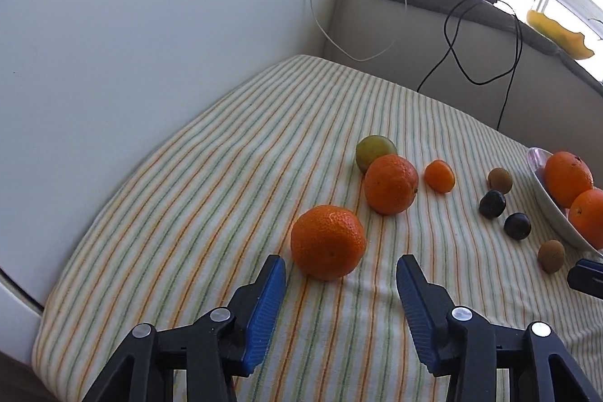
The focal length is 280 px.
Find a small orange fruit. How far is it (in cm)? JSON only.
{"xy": [390, 177], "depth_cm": 16.5}
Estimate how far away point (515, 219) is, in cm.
19.9
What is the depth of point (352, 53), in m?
0.520
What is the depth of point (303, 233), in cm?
12.3
